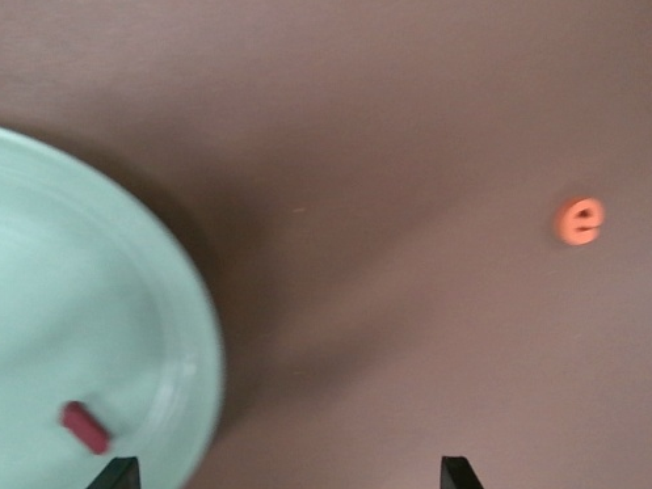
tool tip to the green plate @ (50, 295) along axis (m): 0.041
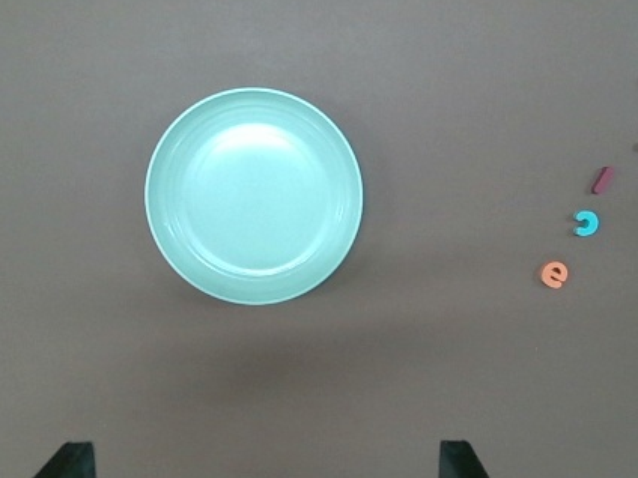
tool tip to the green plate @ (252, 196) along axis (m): 0.391
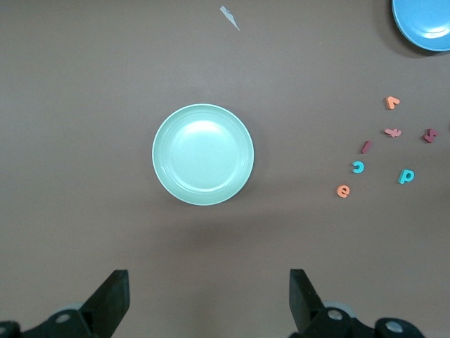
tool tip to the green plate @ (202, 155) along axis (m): 0.391
